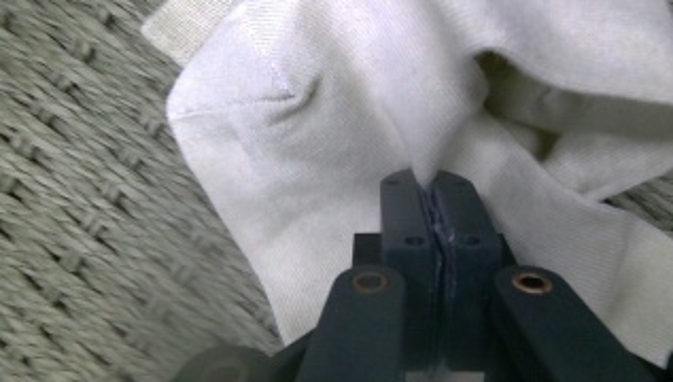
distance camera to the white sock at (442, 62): 8.4 cm
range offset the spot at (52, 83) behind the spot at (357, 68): 4.2 cm
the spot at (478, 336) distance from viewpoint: 7.6 cm
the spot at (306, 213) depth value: 9.5 cm
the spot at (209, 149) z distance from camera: 9.5 cm
